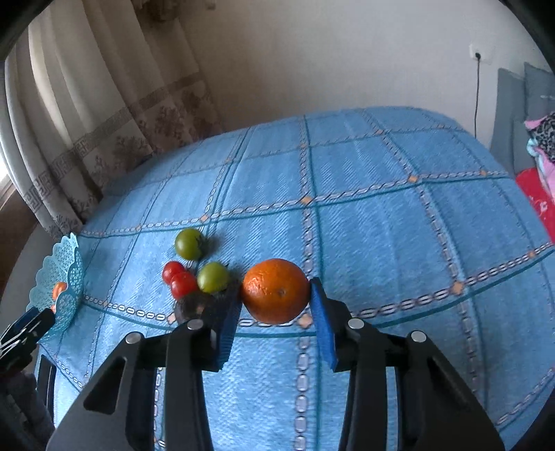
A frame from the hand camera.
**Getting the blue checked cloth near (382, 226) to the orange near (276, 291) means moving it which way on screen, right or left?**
Left.

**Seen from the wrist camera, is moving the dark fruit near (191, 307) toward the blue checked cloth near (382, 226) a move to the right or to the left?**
Right.

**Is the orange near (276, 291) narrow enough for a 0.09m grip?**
Yep.

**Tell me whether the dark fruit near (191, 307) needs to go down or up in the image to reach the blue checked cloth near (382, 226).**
Up.

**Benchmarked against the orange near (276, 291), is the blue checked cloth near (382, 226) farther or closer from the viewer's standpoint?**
Farther.

